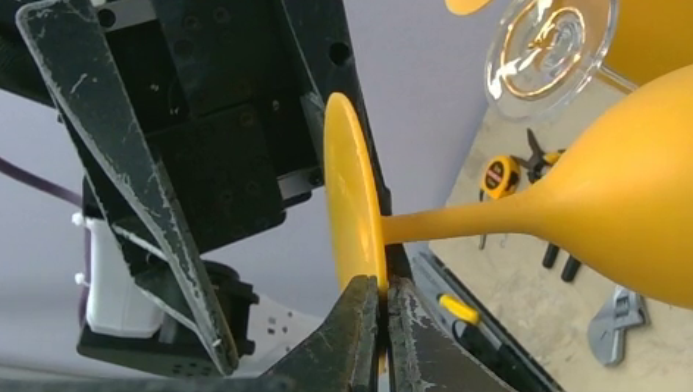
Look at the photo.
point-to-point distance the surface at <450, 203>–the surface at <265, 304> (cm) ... 44.7
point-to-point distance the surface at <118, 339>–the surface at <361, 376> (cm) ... 47.8
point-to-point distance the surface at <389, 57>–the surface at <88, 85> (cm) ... 72.7
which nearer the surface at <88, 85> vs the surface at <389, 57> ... surface at <88, 85>
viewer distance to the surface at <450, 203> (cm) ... 97.4
